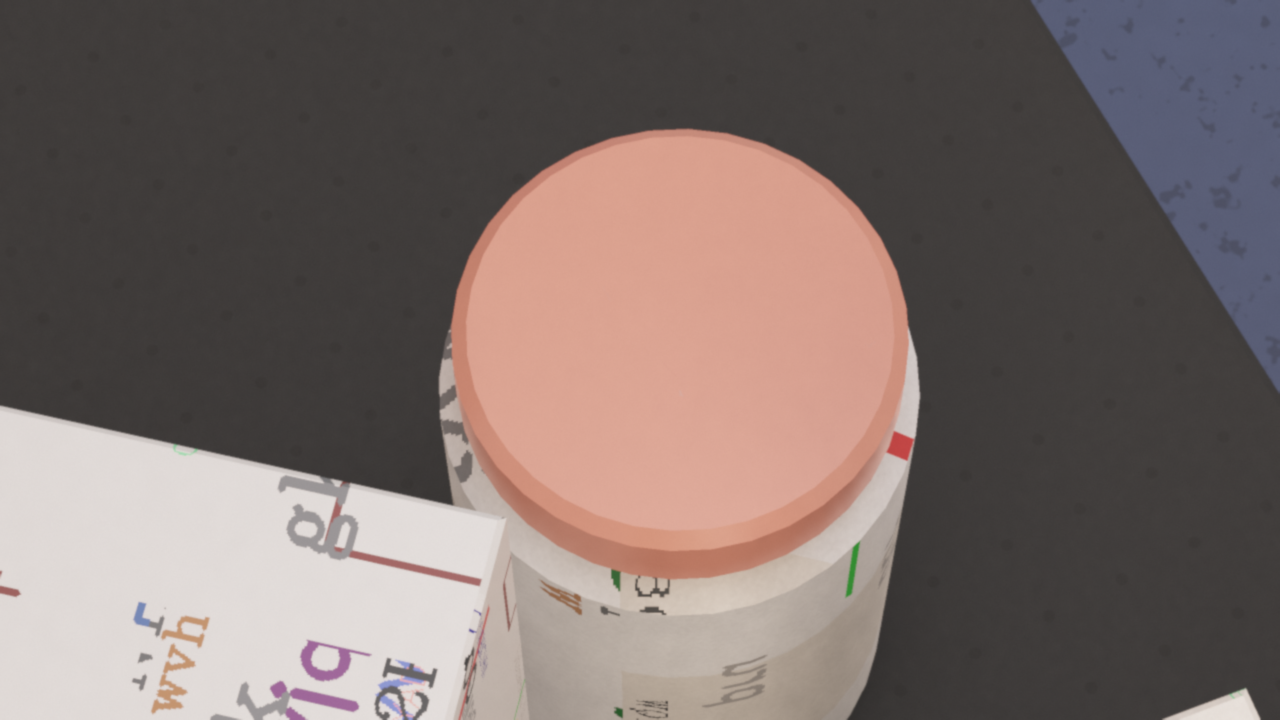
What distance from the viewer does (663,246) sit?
0.47m

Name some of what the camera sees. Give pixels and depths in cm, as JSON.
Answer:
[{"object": "jar", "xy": [685, 429], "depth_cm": 45.7}]

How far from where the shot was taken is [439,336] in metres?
0.59

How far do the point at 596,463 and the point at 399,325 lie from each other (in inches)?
5.62

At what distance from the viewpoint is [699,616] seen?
18.49 inches

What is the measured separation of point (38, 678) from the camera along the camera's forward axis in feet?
1.29

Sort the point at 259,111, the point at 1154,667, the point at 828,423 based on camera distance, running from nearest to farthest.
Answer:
the point at 828,423, the point at 1154,667, the point at 259,111

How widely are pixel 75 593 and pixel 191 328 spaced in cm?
19.7

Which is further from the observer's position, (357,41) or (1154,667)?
(357,41)

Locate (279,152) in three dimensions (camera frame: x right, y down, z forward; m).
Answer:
(-0.061, -0.035, 0.605)

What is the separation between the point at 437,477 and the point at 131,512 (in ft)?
0.60

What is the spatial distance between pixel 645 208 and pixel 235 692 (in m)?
0.10

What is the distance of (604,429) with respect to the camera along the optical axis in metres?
0.46

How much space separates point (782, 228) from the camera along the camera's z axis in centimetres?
46.8

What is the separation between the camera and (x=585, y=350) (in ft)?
1.51

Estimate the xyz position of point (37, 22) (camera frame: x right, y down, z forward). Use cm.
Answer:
(-10.3, -5.8, 61.5)

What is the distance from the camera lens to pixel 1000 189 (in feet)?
1.98

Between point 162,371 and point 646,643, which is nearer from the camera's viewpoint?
point 646,643
